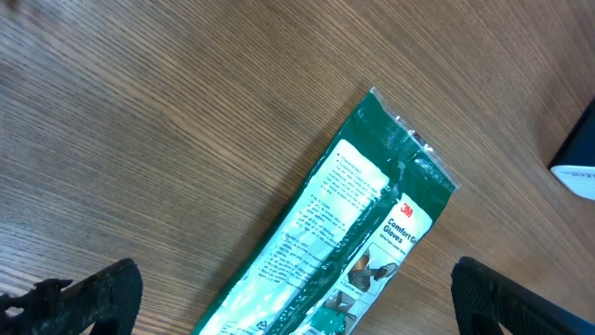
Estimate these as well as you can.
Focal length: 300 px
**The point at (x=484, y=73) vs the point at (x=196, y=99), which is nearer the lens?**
The point at (x=196, y=99).

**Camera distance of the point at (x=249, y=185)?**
Approximately 21.6 centimetres.

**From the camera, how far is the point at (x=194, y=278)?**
Approximately 21.9 centimetres.

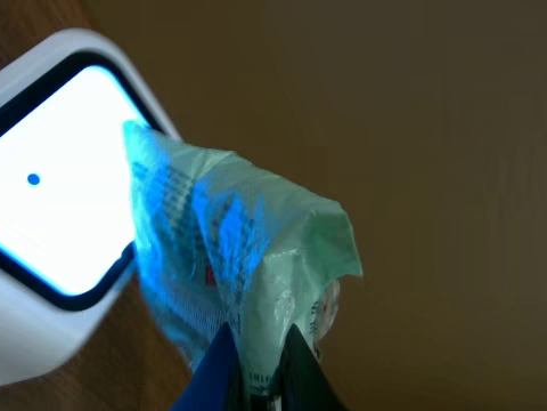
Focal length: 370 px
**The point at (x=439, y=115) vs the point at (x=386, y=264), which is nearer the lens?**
The point at (x=439, y=115).

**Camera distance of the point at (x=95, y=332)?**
Approximately 21.7 centimetres.

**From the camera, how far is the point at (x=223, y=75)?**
Approximately 24.3 centimetres.

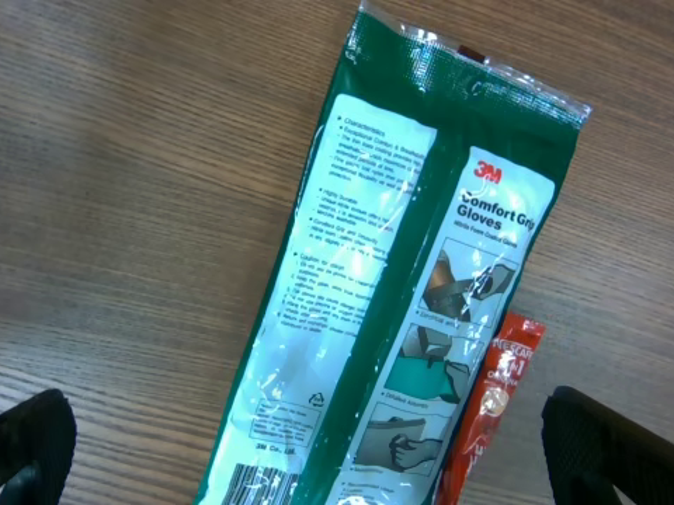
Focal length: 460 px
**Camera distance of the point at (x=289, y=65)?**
Approximately 22.3 centimetres.

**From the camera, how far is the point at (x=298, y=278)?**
Approximately 22.8 centimetres.

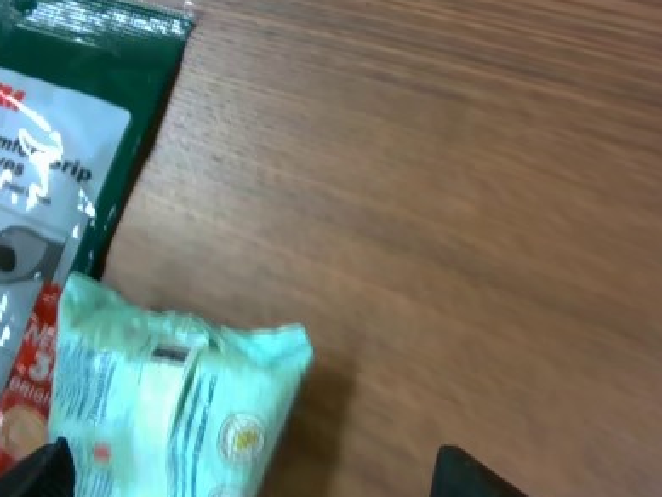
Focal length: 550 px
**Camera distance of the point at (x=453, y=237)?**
Approximately 17.0 centimetres.

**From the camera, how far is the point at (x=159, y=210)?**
Approximately 18.9 centimetres.

